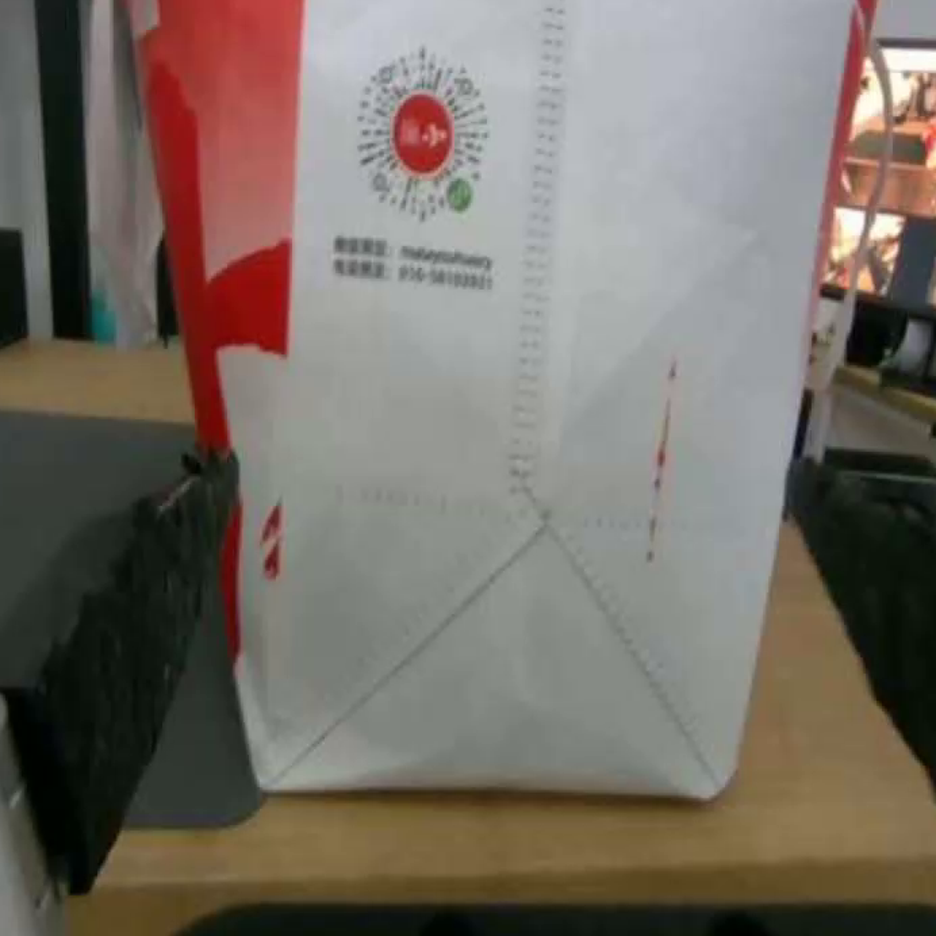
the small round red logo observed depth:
22.6 cm
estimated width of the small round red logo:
2.1 cm
